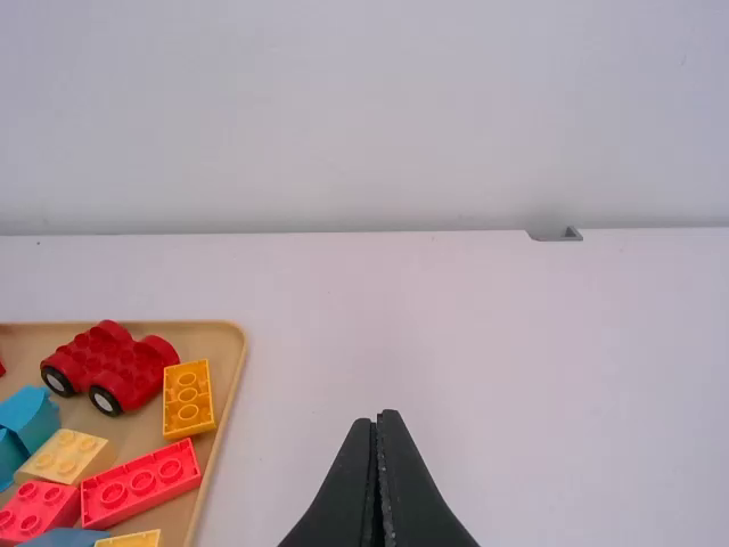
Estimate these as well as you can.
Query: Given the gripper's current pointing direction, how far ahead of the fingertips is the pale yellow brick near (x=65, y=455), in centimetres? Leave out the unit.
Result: 12.8
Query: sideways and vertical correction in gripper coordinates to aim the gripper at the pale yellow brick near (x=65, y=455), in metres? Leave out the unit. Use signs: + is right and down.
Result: [-0.193, 0.147]
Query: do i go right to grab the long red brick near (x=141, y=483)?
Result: no
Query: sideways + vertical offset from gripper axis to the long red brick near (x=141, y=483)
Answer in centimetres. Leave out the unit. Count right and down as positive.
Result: [-14.2, 15.7]
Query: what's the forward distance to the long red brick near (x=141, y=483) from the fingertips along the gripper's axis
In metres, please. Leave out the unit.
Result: 0.115
